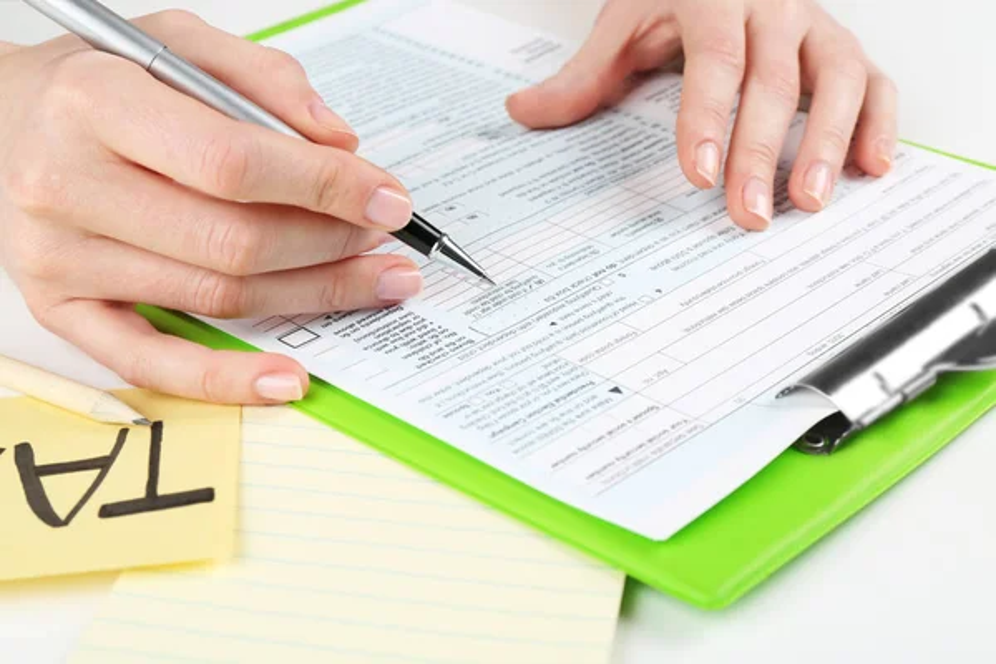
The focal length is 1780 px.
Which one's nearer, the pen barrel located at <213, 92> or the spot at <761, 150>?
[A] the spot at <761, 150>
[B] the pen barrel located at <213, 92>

B

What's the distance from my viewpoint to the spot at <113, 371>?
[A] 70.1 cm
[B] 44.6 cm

B

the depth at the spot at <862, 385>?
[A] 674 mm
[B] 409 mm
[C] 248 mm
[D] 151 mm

B

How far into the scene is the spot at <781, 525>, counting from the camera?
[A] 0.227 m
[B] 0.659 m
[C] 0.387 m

C

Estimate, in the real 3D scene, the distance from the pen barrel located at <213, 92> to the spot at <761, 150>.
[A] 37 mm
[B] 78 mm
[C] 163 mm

C

